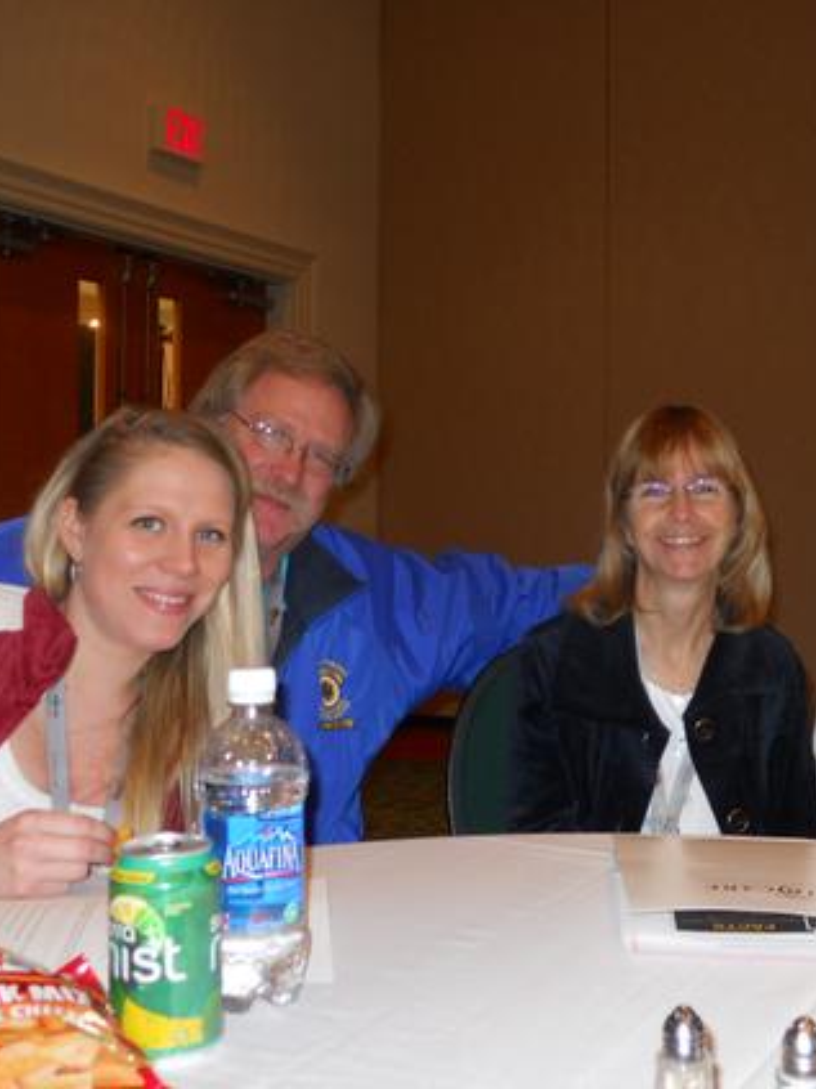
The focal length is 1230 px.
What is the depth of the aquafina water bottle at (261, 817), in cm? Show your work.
Endpoints: (245, 666), (250, 1004)
True size ~ 29.5 cm
Apparent size = sqrt((250 - 245)**2 + (1004 - 666)**2) = 338 px
Distance = focal length * true size / apparent size = 1230 * 29.5 / 338 = 107.4 cm
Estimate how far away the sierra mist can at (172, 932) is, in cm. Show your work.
Endpoints: (161, 834), (166, 1059)
True size ~ 16.9 cm
Apparent size = sqrt((166 - 161)**2 + (1059 - 834)**2) = 225 px
Distance = focal length * true size / apparent size = 1230 * 16.9 / 225 = 92.4 cm
